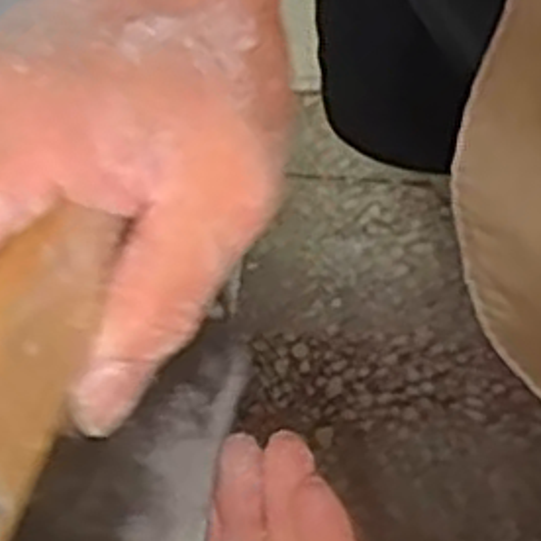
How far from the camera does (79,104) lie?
8.93 inches

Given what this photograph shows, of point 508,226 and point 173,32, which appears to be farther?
point 508,226

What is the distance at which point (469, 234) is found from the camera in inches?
16.02

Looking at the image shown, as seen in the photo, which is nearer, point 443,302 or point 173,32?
point 173,32

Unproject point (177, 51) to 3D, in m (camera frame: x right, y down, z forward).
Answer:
(-0.020, -0.047, 0.245)

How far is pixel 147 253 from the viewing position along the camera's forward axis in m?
0.247

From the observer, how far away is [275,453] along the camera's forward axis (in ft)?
1.111

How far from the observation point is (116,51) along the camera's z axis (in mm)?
236

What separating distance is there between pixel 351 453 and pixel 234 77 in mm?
443

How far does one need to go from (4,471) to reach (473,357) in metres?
0.527

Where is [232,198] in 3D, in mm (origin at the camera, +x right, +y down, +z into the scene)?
(-9, -16, 248)

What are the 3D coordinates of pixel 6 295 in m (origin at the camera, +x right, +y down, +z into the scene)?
(-0.053, 0.005, 0.220)

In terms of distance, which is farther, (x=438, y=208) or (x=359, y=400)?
(x=438, y=208)

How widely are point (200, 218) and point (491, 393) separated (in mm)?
475

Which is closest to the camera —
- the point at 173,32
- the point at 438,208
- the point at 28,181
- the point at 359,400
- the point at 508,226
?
the point at 28,181

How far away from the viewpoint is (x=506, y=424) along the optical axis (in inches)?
26.51

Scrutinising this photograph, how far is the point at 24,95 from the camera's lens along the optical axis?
222mm

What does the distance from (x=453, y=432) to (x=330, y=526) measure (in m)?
0.355

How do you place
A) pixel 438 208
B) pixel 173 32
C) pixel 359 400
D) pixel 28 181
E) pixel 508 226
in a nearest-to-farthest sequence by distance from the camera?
pixel 28 181, pixel 173 32, pixel 508 226, pixel 359 400, pixel 438 208

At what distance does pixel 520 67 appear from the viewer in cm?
41.6

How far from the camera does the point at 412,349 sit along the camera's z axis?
70.9cm

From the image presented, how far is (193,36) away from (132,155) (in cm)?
3.1

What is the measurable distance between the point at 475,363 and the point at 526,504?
9.8 centimetres
